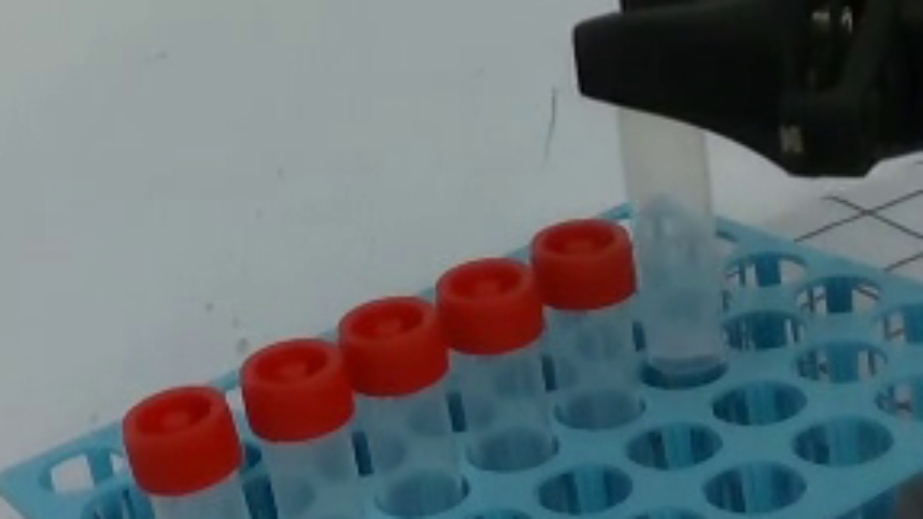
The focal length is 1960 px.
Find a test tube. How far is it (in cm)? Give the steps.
Position in the image: (182, 436)
Edge pixels: (157, 517), (239, 490)
Span in pixels = √((239 - 157)² + (517 - 490)²) = 86 px
True span ≈ 2.3 cm
Depth = focal length × true span / span in pixels = 1960 × 2.3 / 86 = 52.4 cm
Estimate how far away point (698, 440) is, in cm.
56.9
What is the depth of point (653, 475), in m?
0.54
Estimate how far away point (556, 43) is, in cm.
75.0
